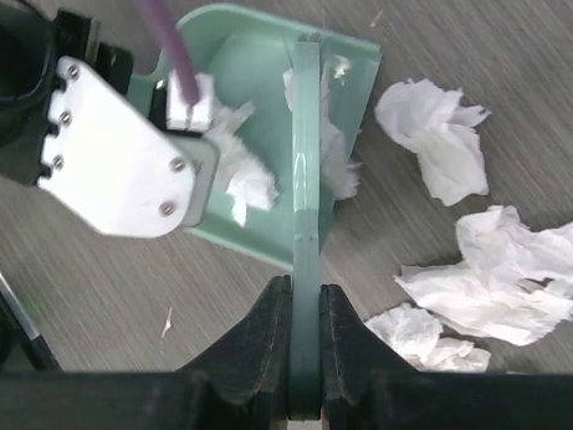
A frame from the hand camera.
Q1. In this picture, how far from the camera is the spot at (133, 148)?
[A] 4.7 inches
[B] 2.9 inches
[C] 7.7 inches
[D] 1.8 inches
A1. [C] 7.7 inches

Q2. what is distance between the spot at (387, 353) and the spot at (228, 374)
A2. 1.2 inches

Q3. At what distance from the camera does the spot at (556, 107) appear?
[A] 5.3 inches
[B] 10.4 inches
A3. [B] 10.4 inches

